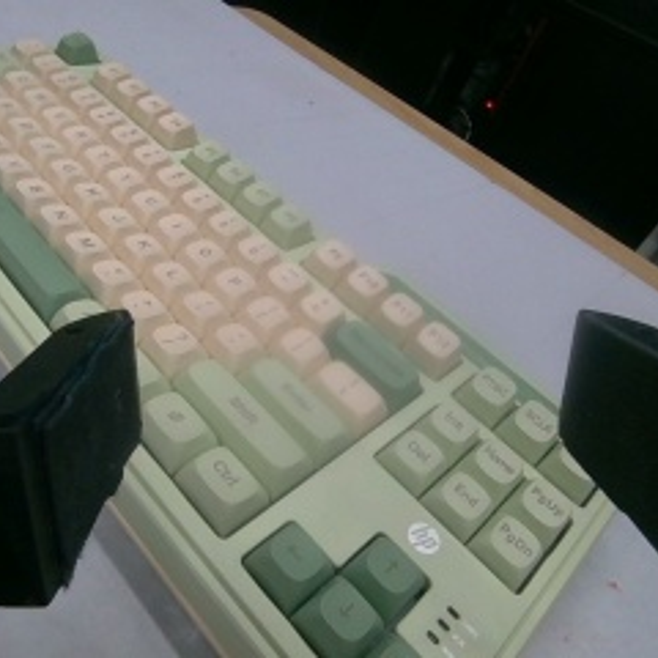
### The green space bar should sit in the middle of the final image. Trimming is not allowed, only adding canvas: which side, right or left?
left

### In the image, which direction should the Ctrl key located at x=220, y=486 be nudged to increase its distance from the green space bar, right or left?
right

